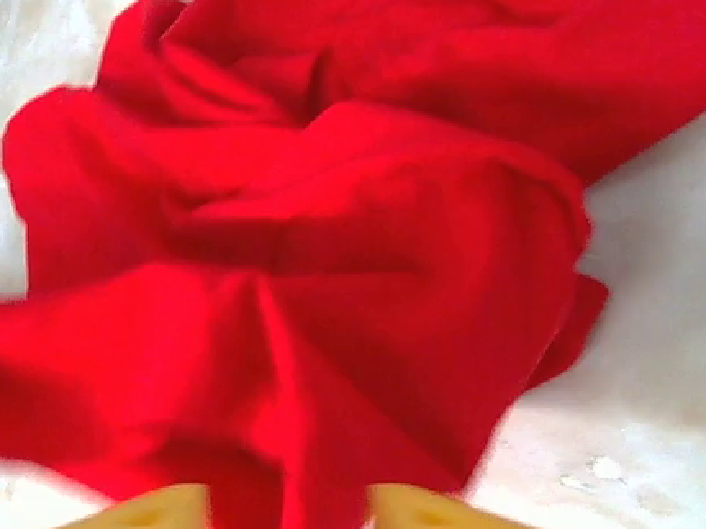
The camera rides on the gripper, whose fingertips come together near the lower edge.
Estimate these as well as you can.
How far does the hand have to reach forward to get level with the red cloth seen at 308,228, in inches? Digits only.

4.4

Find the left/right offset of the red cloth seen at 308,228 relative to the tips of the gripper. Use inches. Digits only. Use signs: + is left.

-0.3

